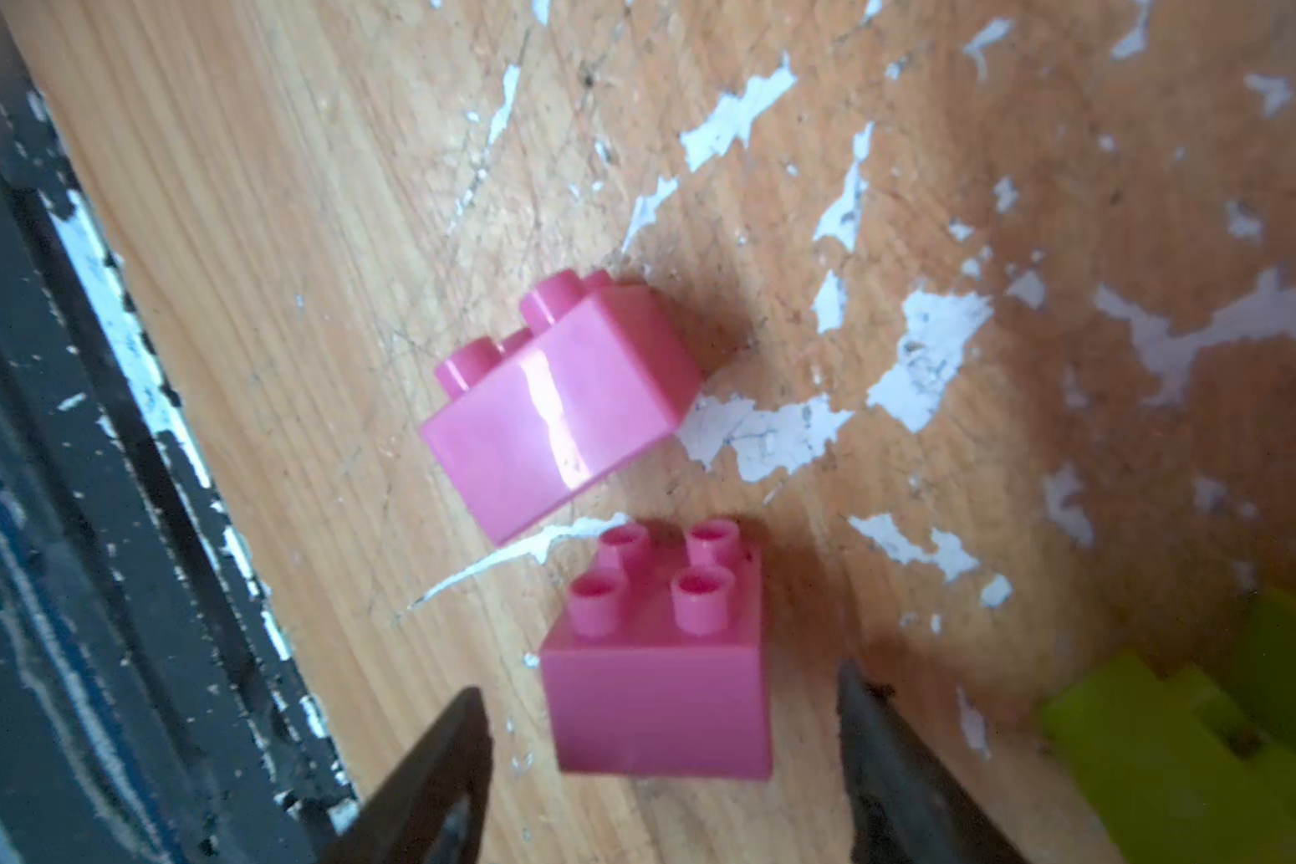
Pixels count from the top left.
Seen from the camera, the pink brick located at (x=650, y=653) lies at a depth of 0.08 metres.
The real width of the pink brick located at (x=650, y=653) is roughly 0.03 metres.
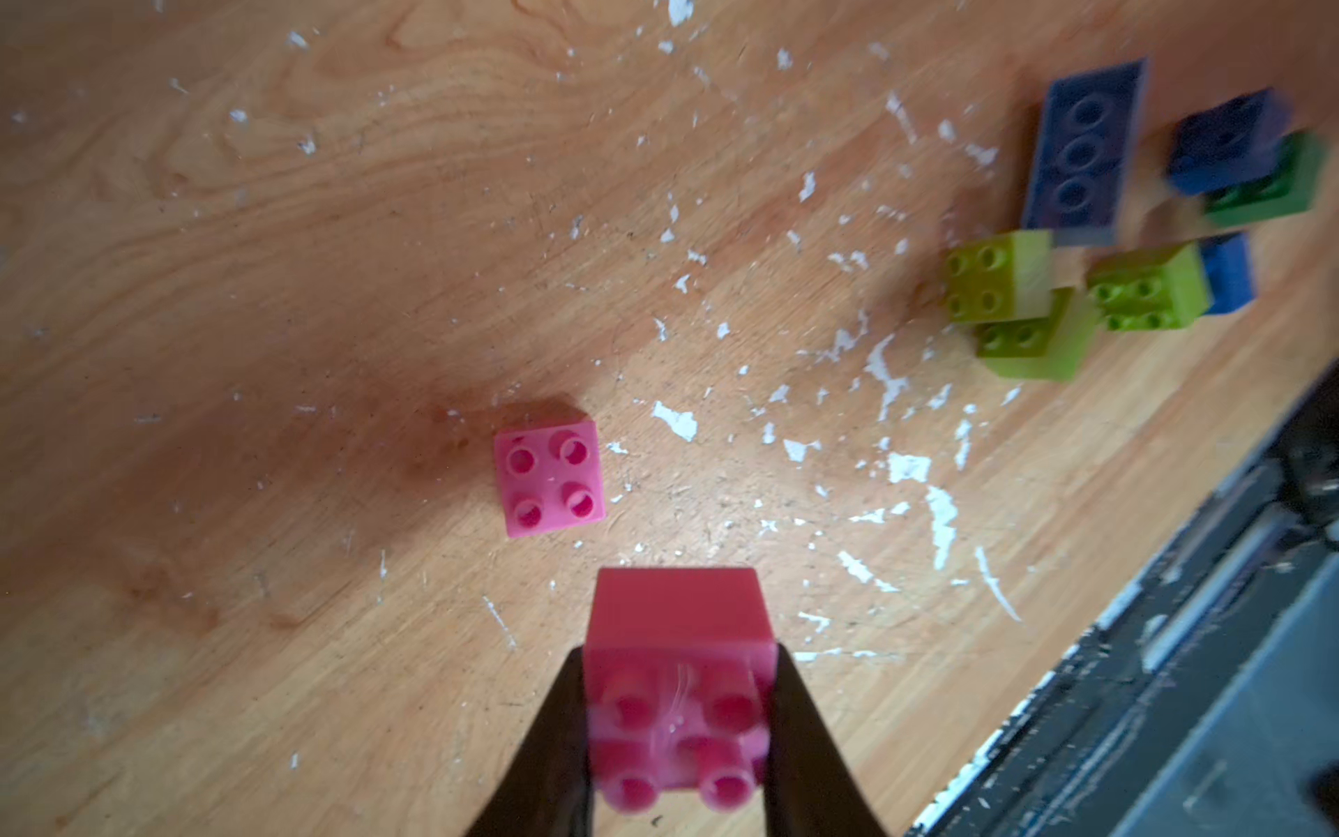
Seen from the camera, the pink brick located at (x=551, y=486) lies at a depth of 0.15 metres.
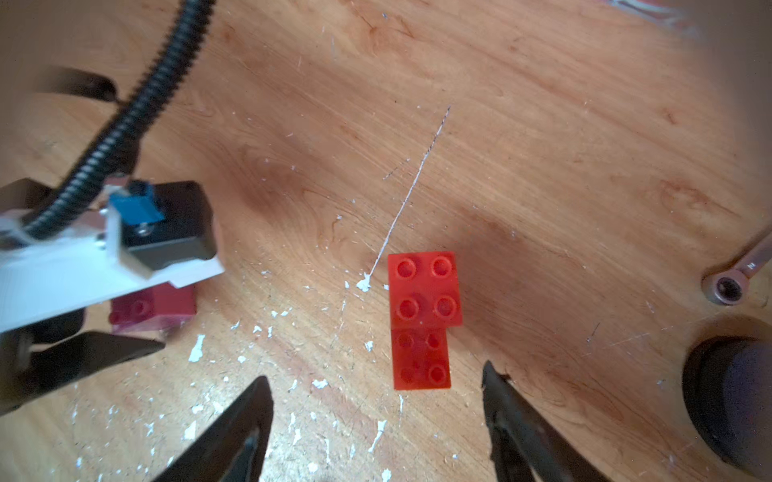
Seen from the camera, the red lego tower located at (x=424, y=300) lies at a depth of 0.12 metres.
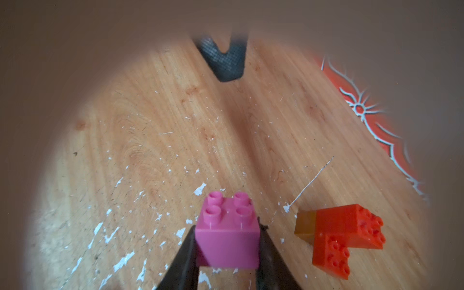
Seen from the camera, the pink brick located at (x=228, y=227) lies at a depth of 0.08 metres.
